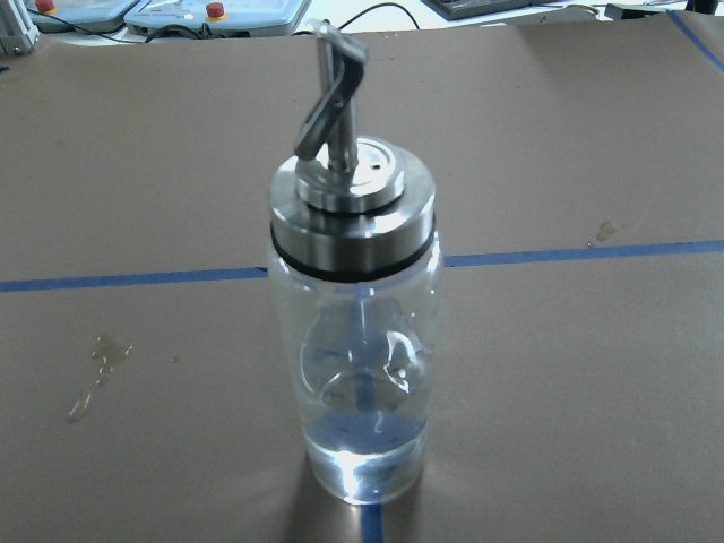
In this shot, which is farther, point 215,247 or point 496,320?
point 215,247

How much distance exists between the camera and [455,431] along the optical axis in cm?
27.9

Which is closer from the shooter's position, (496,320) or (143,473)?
(143,473)

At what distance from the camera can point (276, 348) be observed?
0.320 m

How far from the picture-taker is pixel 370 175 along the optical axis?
5.93 inches

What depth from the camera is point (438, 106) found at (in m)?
0.519

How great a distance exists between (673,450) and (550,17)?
26.77 inches

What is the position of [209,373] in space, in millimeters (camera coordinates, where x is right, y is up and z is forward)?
(-90, -61, 308)

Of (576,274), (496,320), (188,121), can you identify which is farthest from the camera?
(188,121)

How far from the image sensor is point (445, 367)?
30.7cm

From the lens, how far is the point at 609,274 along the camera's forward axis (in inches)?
14.00

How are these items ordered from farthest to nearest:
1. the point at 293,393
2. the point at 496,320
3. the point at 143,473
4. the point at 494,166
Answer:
the point at 494,166 > the point at 496,320 > the point at 293,393 > the point at 143,473

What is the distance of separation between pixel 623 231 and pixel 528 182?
0.083m

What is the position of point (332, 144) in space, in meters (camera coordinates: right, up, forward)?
(-0.009, 0.035, 0.147)

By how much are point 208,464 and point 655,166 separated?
413 mm

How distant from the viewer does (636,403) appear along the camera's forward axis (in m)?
0.288

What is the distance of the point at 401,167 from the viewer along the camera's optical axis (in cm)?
15.4

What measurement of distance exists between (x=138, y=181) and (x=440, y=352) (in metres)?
0.297

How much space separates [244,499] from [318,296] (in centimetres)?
14.9

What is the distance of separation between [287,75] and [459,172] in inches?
9.80

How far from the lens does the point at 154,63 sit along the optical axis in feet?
1.976

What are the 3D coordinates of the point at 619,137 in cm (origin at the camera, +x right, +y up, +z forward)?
(23.1, 11.9, 47.2)
